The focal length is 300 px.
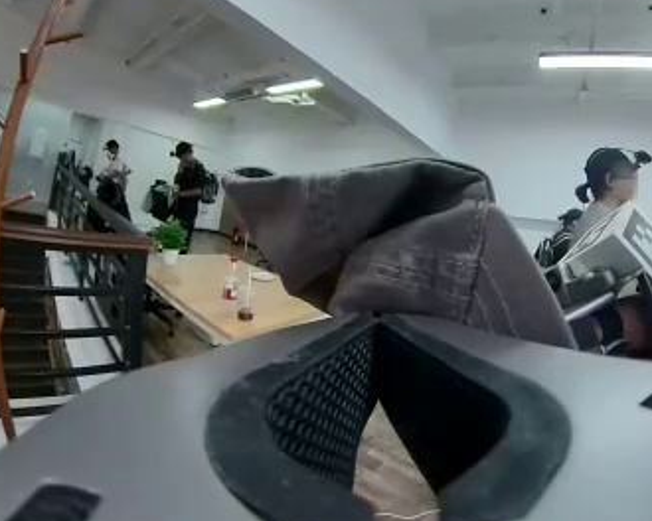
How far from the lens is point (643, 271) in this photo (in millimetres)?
143

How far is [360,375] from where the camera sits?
0.340 ft

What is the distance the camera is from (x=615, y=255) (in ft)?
0.515

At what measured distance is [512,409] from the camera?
0.184 ft

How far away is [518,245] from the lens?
0.314ft

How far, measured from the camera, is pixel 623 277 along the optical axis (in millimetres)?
154

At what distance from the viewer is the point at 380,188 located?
113 mm

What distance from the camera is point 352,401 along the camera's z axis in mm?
101

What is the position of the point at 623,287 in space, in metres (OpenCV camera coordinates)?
(0.200, 0.035, 0.152)

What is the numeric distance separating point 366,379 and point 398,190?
7.1 centimetres

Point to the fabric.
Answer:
(404,235)

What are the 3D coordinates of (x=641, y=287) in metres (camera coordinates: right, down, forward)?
(0.212, 0.037, 0.145)
